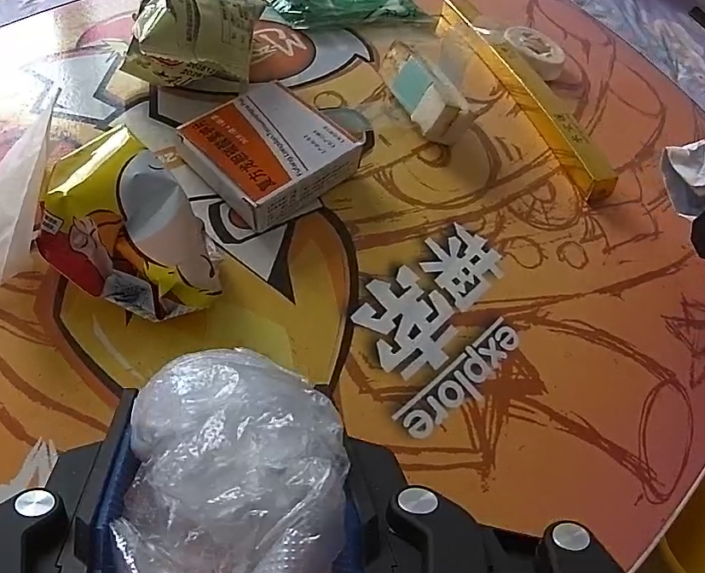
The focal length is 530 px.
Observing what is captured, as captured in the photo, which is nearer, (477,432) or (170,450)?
(170,450)

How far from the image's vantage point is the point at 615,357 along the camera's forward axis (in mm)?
181

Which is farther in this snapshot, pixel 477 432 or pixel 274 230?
pixel 274 230

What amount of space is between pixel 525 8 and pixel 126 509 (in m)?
0.38

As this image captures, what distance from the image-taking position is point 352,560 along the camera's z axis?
74 mm

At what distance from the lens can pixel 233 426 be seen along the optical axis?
0.09 metres

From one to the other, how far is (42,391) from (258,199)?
9.2 cm

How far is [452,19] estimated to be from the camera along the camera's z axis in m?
0.28

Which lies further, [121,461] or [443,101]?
[443,101]

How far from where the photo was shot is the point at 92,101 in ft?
0.66

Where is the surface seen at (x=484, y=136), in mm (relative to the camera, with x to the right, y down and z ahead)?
(63, -67, 231)

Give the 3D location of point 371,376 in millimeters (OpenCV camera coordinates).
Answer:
(6, 27, 158)

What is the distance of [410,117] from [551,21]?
19.6 centimetres

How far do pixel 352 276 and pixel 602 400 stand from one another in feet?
0.33

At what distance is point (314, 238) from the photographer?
0.18 m

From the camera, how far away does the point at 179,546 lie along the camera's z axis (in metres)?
0.07

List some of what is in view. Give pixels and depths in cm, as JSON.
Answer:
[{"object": "plastic wad", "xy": [231, 480], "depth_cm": 7.7}]

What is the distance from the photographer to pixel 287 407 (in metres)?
0.09
